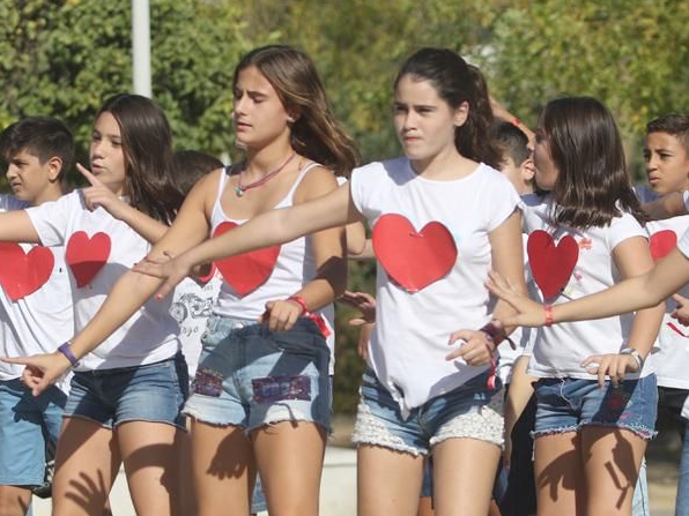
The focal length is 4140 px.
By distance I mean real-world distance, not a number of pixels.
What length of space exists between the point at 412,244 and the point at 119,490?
14883mm

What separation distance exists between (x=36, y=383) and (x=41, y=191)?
450 centimetres

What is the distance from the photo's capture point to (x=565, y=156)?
1323 centimetres

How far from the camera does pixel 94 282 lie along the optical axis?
13422 millimetres

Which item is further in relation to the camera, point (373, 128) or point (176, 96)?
point (373, 128)

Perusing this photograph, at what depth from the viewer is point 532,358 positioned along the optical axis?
538 inches

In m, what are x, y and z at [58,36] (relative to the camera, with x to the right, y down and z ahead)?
(-2.42, -1.88, 34.96)

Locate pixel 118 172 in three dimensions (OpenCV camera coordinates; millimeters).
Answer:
(-735, -278, 13446)

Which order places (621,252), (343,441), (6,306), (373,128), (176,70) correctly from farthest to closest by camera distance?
(373,128), (343,441), (176,70), (6,306), (621,252)

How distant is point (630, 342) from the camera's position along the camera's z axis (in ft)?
42.0

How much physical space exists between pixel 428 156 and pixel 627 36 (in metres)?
22.0

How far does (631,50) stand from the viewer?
33007 millimetres

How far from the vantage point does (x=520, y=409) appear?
14818 mm

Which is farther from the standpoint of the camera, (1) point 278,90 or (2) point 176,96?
(2) point 176,96

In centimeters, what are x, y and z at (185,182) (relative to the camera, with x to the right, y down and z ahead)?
(-62, -30, 1625)

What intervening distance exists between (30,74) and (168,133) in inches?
863

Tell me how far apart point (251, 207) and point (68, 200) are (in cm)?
148

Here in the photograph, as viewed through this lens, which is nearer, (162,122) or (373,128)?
(162,122)

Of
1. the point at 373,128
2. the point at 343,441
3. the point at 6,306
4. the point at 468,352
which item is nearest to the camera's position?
the point at 468,352

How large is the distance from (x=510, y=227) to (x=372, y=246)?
15.9 inches

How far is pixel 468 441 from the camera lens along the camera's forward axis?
435 inches

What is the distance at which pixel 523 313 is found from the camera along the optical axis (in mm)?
10764

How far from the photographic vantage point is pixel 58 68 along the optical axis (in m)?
35.3
